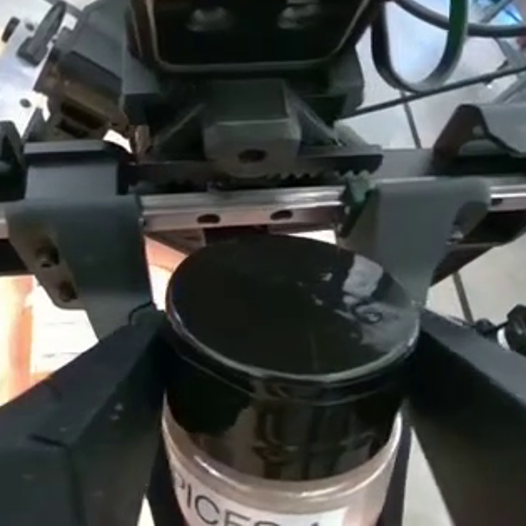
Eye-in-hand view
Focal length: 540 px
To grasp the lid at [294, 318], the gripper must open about 3.6 centimetres.
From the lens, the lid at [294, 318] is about 9.1 centimetres away.
